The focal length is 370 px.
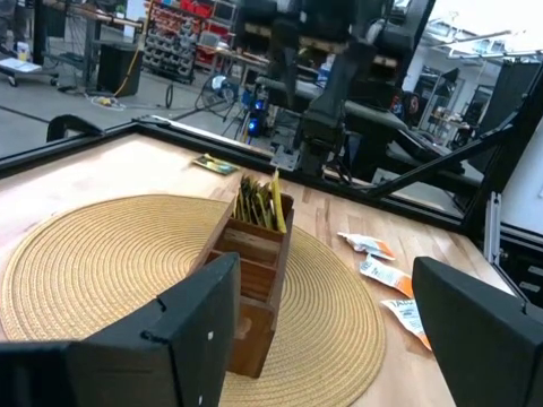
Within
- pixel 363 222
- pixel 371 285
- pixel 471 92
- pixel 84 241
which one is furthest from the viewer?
pixel 471 92

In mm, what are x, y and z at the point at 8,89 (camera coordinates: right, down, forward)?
(-2333, -1012, 3417)

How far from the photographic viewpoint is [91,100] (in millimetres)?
3816

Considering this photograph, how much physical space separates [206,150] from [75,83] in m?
4.03

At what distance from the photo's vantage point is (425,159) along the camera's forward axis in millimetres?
1118

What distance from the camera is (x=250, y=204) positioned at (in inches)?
17.27

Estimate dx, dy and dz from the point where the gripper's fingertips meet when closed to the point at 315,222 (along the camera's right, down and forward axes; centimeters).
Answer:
(5.6, 1.1, 50.5)

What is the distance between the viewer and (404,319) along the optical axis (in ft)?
1.37

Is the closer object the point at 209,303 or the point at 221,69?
the point at 209,303

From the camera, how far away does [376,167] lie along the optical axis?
116.5cm

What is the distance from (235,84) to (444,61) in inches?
92.47

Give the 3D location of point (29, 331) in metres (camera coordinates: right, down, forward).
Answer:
(-0.177, 0.094, 0.279)

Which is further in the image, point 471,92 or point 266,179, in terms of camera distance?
point 471,92

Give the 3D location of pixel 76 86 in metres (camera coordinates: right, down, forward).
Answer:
(-2.034, -1.226, 3.975)

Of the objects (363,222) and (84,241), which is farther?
(363,222)

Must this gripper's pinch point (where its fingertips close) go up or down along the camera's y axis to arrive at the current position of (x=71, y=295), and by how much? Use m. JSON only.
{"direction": "down", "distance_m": 0.059}

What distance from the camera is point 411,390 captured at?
32.4cm

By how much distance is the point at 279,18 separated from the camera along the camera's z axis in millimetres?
382

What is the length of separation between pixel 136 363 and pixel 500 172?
33.97 inches

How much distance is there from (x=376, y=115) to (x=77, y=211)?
2.943 feet

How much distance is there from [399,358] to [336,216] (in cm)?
33.5

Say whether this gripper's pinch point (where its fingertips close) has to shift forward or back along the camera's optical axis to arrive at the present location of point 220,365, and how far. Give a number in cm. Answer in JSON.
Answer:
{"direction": "back", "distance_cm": 2.2}

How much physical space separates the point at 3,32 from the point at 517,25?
5070 millimetres

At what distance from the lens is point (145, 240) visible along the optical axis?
42.4 centimetres

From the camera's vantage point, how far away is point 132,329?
0.06m

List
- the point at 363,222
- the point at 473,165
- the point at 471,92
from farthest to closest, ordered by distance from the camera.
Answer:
the point at 471,92
the point at 473,165
the point at 363,222

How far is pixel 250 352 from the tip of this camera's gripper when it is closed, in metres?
0.20
